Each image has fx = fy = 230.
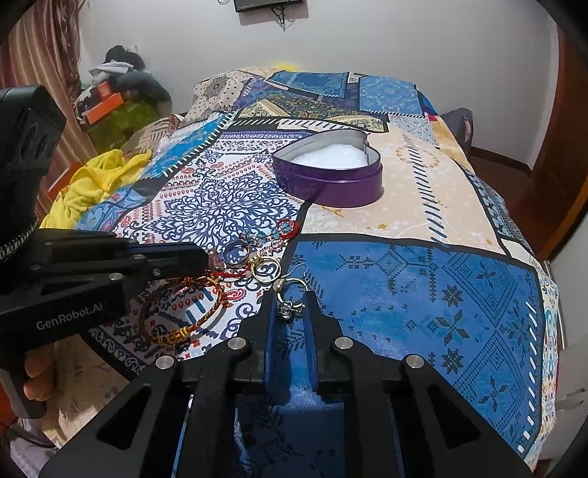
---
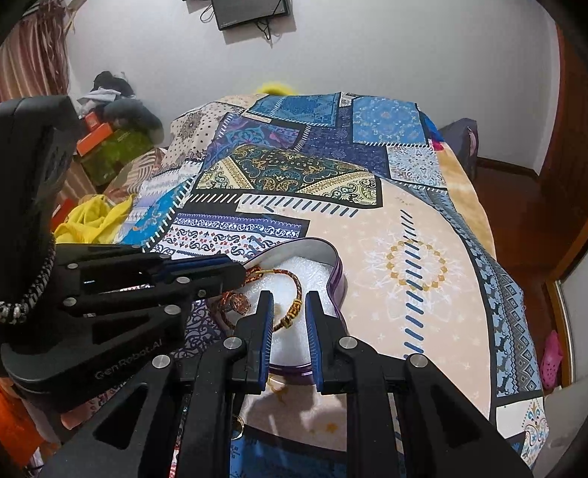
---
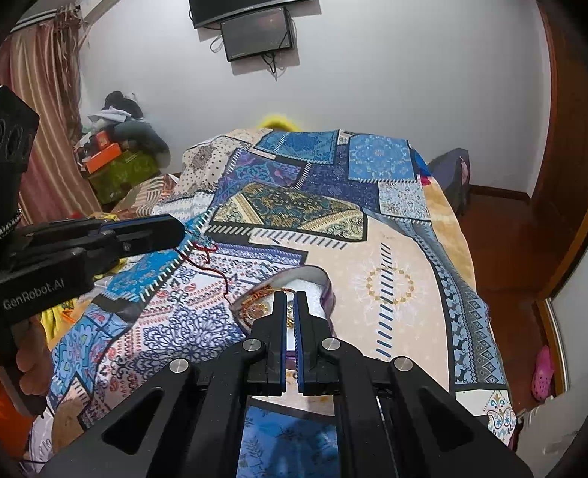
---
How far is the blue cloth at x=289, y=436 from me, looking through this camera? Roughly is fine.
125 mm.

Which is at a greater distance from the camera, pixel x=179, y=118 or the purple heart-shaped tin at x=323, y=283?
Pixel x=179, y=118.

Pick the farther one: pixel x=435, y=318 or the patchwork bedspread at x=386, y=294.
The patchwork bedspread at x=386, y=294.

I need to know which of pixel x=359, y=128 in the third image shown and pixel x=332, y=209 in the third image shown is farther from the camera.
Pixel x=359, y=128 in the third image shown.

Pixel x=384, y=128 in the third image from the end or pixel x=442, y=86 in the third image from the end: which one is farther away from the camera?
Pixel x=442, y=86 in the third image from the end.

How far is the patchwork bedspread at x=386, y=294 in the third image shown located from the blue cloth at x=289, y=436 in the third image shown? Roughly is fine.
164 mm.

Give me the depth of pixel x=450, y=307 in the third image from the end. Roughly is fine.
103 mm.

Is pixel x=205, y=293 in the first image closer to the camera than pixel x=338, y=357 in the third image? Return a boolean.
False

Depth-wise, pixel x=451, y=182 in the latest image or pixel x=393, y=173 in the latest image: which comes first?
Pixel x=393, y=173 in the latest image.

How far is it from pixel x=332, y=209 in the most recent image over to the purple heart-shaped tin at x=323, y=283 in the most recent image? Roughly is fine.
168 mm.

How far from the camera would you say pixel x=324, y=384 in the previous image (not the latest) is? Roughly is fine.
64 mm.

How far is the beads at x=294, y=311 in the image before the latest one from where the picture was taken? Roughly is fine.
146 mm.

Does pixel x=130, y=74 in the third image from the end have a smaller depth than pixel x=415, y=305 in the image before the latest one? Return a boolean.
False

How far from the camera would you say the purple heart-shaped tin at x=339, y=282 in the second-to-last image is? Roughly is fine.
151 mm.

